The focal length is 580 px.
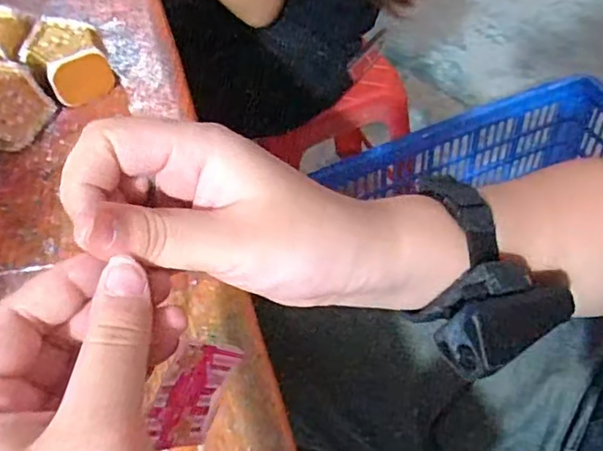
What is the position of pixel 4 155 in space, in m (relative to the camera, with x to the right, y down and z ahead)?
(-0.243, -0.058, 0.485)

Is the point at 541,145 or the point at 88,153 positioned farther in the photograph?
the point at 541,145

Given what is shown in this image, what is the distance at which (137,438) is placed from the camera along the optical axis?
0.177 metres

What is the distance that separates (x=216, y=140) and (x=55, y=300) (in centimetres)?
7.9

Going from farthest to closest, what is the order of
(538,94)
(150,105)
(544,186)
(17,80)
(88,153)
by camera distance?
(538,94), (150,105), (17,80), (544,186), (88,153)

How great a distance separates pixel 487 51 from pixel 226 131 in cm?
171.6

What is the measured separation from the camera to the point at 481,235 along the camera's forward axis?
28.0 cm

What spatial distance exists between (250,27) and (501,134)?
0.494 meters

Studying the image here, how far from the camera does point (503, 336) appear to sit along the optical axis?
0.842 feet

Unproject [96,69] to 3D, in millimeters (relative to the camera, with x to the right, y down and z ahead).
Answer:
(-177, -135, 504)

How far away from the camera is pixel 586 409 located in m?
0.408

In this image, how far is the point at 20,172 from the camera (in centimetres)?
47.6

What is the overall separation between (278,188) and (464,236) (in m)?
0.103

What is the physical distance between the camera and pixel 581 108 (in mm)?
1015

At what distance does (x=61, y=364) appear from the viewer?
0.704 feet

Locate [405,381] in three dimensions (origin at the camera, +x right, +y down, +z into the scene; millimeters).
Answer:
(80, 119, 446)

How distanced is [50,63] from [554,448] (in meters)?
0.489

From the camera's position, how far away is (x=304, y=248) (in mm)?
229

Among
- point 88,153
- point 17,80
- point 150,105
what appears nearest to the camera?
point 88,153

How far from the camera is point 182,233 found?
21.2 cm

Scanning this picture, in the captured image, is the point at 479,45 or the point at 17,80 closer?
the point at 17,80

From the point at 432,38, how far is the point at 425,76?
0.645 ft

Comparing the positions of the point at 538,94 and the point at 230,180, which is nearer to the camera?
the point at 230,180
